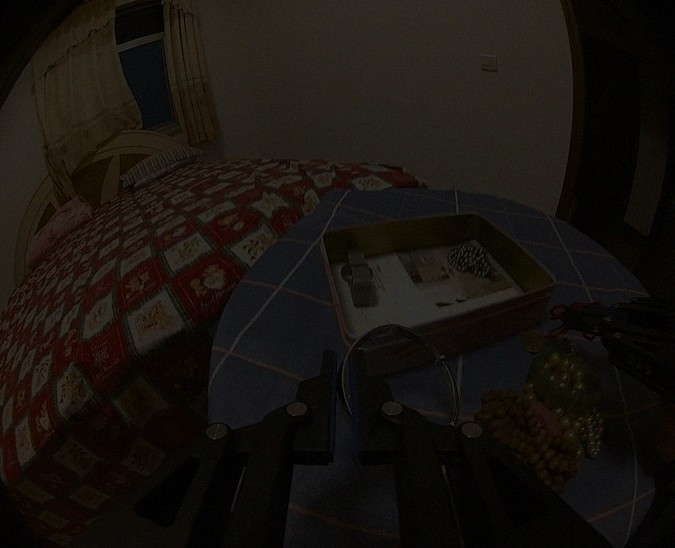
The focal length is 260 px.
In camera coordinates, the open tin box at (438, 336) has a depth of 17.0 cm.
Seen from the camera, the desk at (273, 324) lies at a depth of 22.7 cm.
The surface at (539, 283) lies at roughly 19.7 cm from the camera.
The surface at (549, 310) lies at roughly 20.8 cm from the camera.
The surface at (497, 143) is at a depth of 97.7 cm.
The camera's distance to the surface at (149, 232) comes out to 48.5 cm.
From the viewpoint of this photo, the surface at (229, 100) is 169.1 cm away.
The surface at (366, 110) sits 133.0 cm from the camera.
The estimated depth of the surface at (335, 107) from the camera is 144.0 cm.
